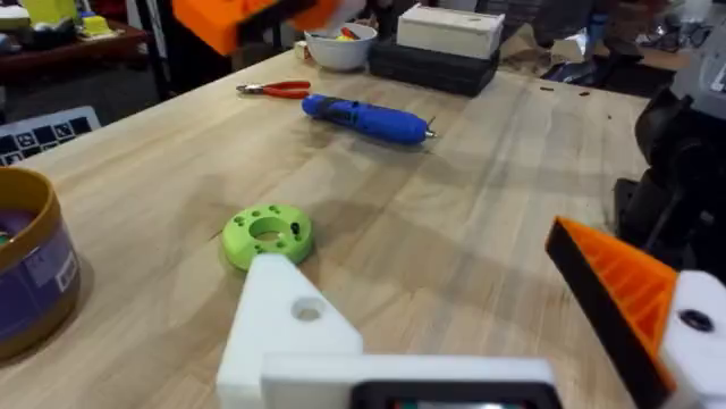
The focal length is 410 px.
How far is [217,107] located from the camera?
2.280 ft

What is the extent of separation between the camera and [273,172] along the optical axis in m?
0.535

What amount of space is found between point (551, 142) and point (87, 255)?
24.70 inches

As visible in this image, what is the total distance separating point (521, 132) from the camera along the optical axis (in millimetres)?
666

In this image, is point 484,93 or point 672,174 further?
point 484,93

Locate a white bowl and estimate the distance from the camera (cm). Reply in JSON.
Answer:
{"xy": [339, 46], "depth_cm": 80.5}

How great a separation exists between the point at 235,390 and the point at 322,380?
0.038 m

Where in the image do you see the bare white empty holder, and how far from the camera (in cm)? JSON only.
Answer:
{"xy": [287, 333], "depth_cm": 12.3}

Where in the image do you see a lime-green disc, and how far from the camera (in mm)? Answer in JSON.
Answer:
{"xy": [269, 232], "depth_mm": 431}

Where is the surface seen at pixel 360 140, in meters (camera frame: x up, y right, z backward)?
(0.102, 0.000, -0.620)

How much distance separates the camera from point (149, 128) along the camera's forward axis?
0.617 metres

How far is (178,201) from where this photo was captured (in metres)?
0.475

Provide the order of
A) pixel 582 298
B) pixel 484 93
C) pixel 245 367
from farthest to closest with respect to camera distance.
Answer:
pixel 484 93, pixel 582 298, pixel 245 367

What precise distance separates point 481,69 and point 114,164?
0.612m

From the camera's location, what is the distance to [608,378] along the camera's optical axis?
316 millimetres

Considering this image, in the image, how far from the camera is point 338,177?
1.742 ft

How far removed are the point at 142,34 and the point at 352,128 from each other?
1169 mm

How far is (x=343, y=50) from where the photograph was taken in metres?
0.815

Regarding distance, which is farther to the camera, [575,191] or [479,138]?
[479,138]

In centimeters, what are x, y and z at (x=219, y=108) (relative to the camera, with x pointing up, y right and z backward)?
(16.7, -23.5, -69.1)

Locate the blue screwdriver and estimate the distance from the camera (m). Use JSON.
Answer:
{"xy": [363, 117], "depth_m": 0.608}
